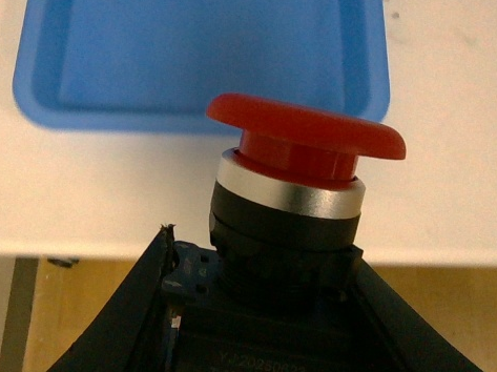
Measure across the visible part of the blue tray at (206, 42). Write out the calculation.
Real span ≈ 26.0 cm
Edges: (26, 9), (381, 9)
Apparent span = 381 - 26 = 355 px
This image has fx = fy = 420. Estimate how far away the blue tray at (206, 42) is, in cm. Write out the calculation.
Depth = focal length · real span / apparent span = 420 · 26.0 / 355 = 30.8 cm
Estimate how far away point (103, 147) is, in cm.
31.3
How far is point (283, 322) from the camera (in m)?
0.074
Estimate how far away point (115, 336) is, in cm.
6.7
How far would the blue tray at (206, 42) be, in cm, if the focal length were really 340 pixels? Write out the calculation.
Depth = focal length · real span / apparent span = 340 · 26.0 / 355 = 24.9 cm
